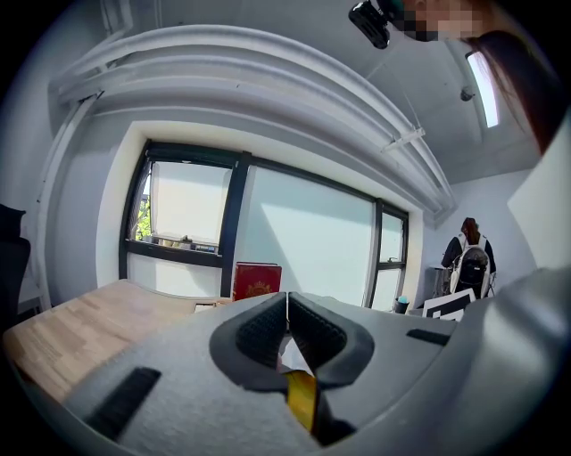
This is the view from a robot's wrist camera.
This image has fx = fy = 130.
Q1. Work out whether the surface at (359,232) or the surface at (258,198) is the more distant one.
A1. the surface at (359,232)

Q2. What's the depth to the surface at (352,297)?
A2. 1441mm

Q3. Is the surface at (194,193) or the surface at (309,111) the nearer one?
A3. the surface at (309,111)

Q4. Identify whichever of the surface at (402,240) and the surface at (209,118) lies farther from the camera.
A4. the surface at (402,240)

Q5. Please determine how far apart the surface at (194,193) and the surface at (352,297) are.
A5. 2051mm

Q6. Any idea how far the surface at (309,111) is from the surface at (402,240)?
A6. 2228mm

